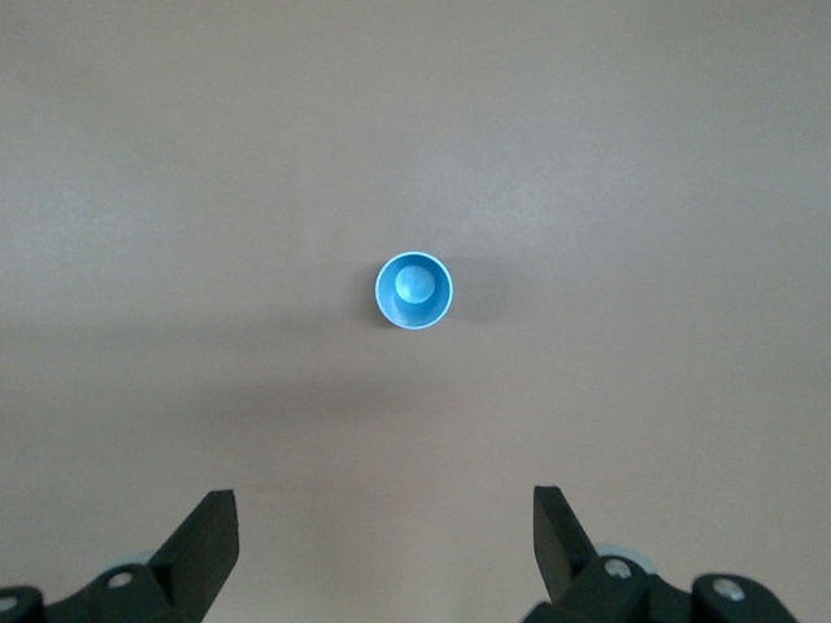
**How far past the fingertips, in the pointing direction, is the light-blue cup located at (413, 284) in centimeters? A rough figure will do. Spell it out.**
Forty-five centimetres.

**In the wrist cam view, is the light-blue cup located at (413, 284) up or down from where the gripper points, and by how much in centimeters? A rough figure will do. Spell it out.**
Up: four centimetres.

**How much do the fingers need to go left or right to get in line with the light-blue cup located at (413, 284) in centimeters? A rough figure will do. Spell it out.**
Right: one centimetre.

